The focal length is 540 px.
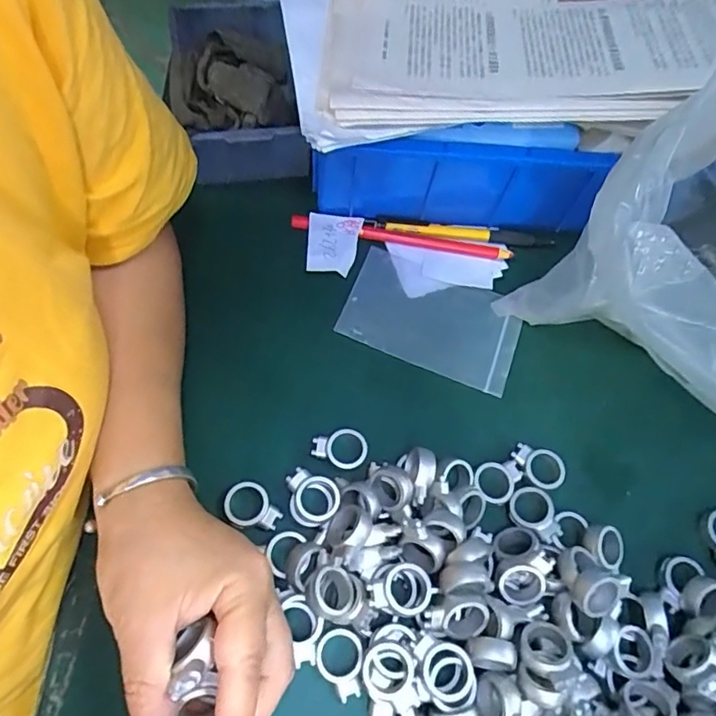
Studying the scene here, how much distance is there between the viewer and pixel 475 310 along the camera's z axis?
39.7 cm

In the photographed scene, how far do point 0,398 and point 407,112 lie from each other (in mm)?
265

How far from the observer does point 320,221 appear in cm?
41.3

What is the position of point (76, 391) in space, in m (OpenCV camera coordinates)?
(-0.126, 0.015, 0.241)

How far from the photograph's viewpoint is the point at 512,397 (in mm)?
371

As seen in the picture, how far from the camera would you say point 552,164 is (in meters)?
0.365

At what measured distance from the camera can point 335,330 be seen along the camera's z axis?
0.380 metres

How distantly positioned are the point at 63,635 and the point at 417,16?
46.2cm

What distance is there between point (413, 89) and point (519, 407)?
0.711 feet

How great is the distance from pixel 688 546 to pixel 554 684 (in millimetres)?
138

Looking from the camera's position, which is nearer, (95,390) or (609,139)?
(95,390)

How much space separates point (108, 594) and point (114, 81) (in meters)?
0.214

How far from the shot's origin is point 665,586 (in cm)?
31.9

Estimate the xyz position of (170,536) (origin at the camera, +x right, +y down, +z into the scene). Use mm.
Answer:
(-82, 78, 235)

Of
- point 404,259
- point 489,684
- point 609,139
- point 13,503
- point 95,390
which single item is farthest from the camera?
point 404,259

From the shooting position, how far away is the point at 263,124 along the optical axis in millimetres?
389

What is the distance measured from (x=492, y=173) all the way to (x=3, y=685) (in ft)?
1.447

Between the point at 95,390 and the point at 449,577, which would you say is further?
the point at 449,577

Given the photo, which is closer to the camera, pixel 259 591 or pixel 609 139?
pixel 259 591

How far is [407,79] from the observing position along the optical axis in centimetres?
34.5

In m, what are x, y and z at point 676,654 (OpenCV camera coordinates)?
(0.175, 0.163, 0.296)

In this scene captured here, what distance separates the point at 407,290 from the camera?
0.404 m

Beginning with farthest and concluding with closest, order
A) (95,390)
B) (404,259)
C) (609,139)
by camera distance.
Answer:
(404,259) > (609,139) > (95,390)
